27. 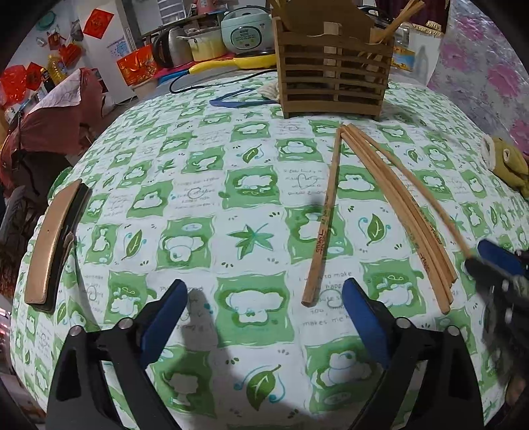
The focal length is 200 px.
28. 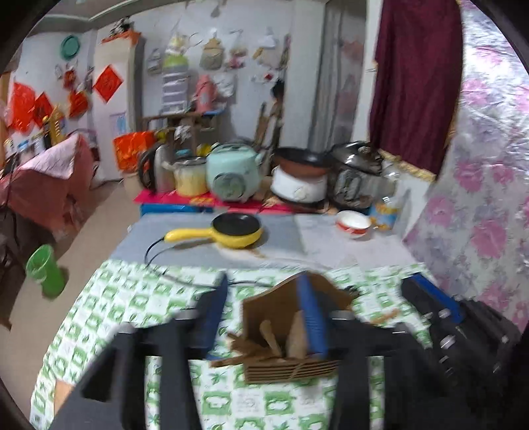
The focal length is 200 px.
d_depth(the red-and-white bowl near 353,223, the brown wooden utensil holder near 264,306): 412 mm
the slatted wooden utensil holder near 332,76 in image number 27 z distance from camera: 190 mm
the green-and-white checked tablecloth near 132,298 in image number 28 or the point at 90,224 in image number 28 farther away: the point at 90,224 in image number 28
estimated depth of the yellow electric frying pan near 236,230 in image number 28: 577 mm
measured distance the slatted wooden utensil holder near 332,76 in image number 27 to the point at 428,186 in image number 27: 169 mm
